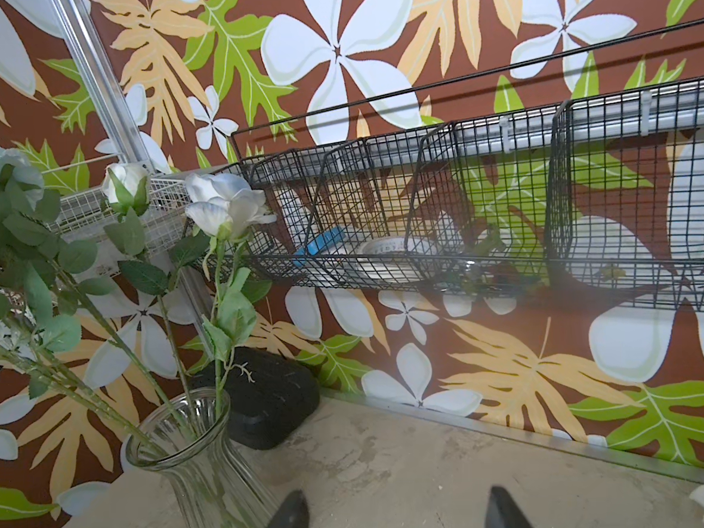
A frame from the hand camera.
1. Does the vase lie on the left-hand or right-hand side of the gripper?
Left.
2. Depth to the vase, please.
0.414 meters.
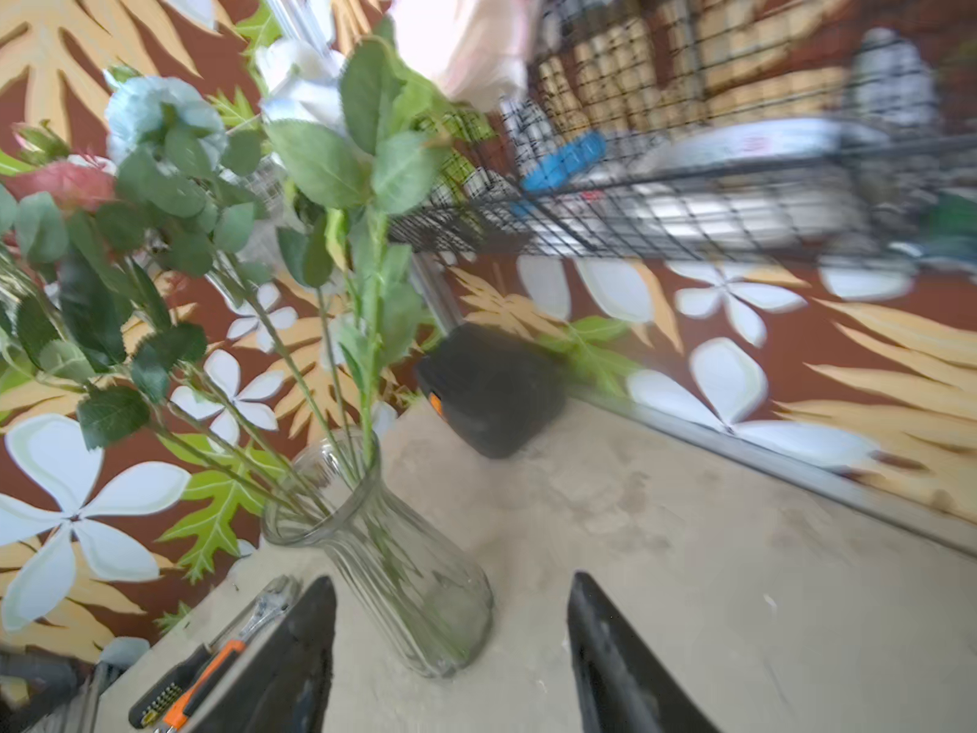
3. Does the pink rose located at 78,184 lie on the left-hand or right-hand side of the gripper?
Left.
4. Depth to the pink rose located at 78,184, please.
0.272 meters.
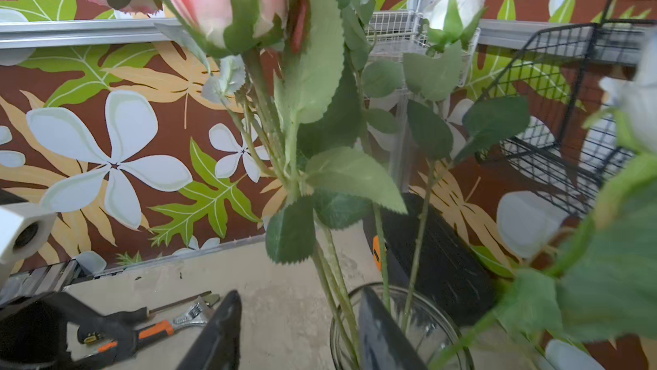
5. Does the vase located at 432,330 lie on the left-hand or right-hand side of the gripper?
Right.
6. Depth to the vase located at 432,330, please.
0.210 meters.
